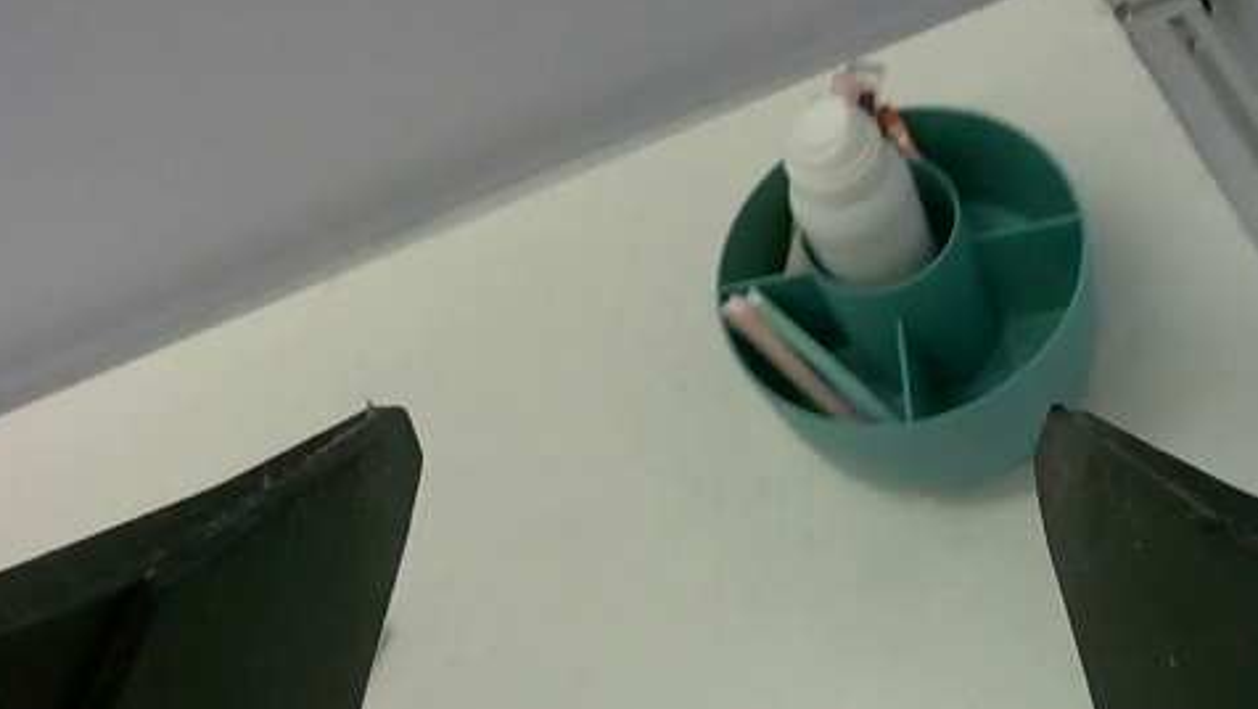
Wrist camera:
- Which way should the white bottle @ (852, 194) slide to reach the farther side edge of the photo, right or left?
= left
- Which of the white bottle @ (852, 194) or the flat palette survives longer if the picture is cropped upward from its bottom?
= the white bottle
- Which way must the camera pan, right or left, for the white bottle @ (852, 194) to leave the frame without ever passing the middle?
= left
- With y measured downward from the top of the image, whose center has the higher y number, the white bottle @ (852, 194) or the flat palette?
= the flat palette
